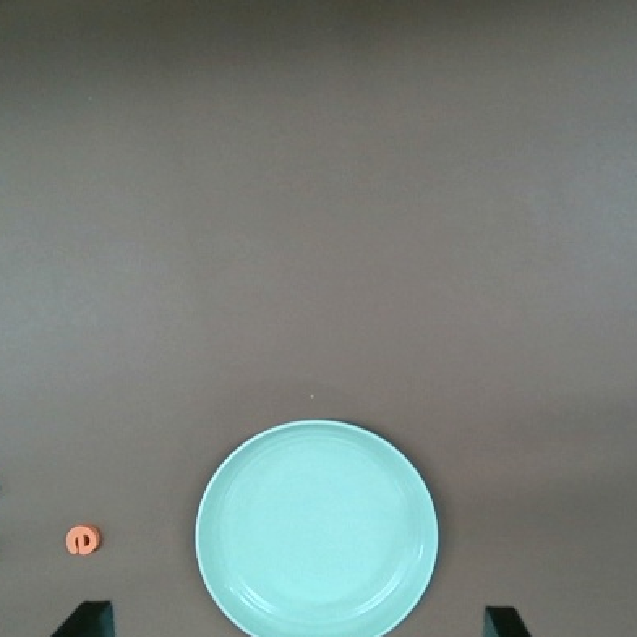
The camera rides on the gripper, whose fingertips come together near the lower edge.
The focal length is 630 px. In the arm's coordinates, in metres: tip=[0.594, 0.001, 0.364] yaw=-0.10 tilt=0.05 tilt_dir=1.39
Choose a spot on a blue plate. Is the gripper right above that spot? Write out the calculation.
Blue plate: pixel (318, 530)
Going straight down, the gripper lands at: (327, 435)
Gap right in the image ≈ -0.009 m
Gap up in the image ≈ -0.082 m
Image right, in the arm's axes = (cos(yaw), sin(yaw)) = (cos(-0.10), sin(-0.10)) = (0.995, -0.100)
Image up, in the arm's axes = (-sin(yaw), cos(yaw)) = (0.100, 0.995)
Move = gap right * image right + gap up * image up = -0.009 * (0.995, -0.100) + (-0.082) * (0.100, 0.995) = (-0.017, -0.081) m
New position = tip + move = (0.594, 0.001) + (-0.017, -0.081) = (0.577, -0.080) m
Length of the move = sqrt((-0.017)^2 + (-0.081)^2) = 0.083 m
Lined up (within 0.02 m)? 0.083 >= 0.02, so no
